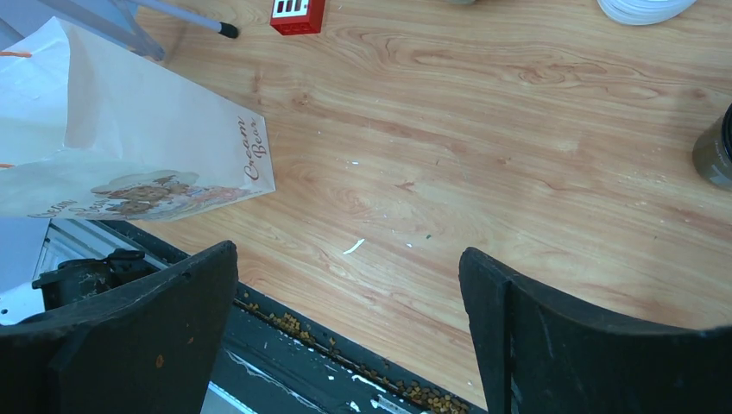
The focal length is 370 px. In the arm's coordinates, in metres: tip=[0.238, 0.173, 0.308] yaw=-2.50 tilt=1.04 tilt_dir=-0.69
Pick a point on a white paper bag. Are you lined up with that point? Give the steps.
White paper bag: at (128, 146)
Going straight down, the gripper lands at: (457, 247)
Error right in the image: about -0.251 m
Error up in the image: about 0.092 m
Image right, in the arm's axes = (cos(yaw), sin(yaw)) = (cos(-2.50), sin(-2.50)) = (-0.801, -0.598)
Image up, in the arm's axes = (-sin(yaw), cos(yaw)) = (0.598, -0.801)
Move = error right * image right + error up * image up = -0.251 * (-0.801, -0.598) + 0.092 * (0.598, -0.801) = (0.256, 0.076) m
Goal = tip + move = (0.238, 0.173) + (0.256, 0.076) = (0.494, 0.249) m
Distance to move = sqrt(0.256^2 + 0.076^2) = 0.267 m
Lined up (within 0.02 m)? 0.267 >= 0.02, so no
